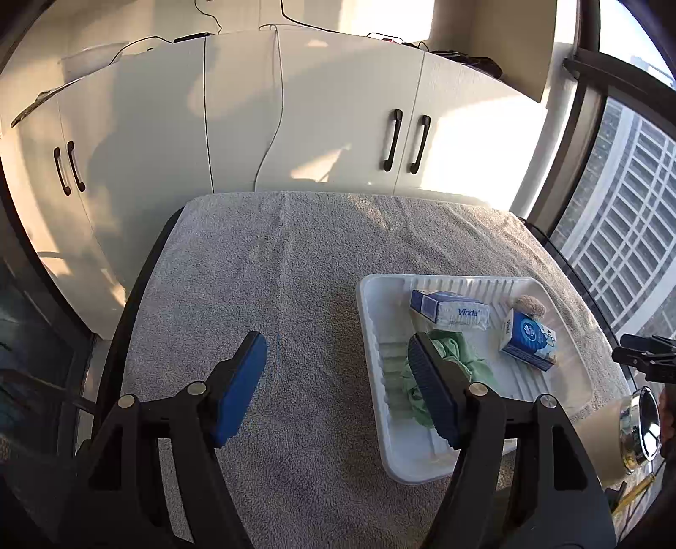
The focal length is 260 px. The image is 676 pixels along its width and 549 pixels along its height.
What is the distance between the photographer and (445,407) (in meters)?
0.070

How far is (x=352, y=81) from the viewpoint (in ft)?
1.188

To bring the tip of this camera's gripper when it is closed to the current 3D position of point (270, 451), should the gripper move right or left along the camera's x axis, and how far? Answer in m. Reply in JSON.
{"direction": "left", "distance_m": 0.048}

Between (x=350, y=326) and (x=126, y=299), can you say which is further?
(x=126, y=299)

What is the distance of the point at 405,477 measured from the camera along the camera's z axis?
123 mm

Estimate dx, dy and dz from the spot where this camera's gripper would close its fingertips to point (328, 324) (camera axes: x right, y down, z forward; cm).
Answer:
(-0.7, 1.8, 11.5)

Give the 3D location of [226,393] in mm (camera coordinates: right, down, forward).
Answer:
(-35, 39, 71)

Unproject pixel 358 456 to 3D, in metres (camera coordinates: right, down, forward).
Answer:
(0.018, 0.141, 0.159)

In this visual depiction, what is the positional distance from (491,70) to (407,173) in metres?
0.436

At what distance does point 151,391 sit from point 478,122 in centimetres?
68.2

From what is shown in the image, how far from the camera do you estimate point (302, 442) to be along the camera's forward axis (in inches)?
6.42

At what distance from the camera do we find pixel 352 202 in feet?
1.366

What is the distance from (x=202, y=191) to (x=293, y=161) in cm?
19.5

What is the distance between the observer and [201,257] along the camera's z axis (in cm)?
29.0

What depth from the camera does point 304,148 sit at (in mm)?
442

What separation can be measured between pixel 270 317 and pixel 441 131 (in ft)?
1.561

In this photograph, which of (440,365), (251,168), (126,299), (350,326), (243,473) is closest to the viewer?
(440,365)

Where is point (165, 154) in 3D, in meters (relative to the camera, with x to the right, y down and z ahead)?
(-0.326, -0.221, 0.387)

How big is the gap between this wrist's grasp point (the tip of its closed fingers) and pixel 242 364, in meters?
0.055

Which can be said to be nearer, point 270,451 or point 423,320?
point 270,451

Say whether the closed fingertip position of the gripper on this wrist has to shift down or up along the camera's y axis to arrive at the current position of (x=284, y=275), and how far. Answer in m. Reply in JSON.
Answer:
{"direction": "up", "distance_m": 0.028}

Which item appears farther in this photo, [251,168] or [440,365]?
[251,168]

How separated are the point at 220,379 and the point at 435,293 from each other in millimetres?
209

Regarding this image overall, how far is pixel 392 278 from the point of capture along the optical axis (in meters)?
0.260

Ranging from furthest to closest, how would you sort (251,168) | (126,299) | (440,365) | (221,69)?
(126,299) > (251,168) > (221,69) > (440,365)

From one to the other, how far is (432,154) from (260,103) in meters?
0.354

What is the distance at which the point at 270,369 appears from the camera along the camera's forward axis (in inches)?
8.04
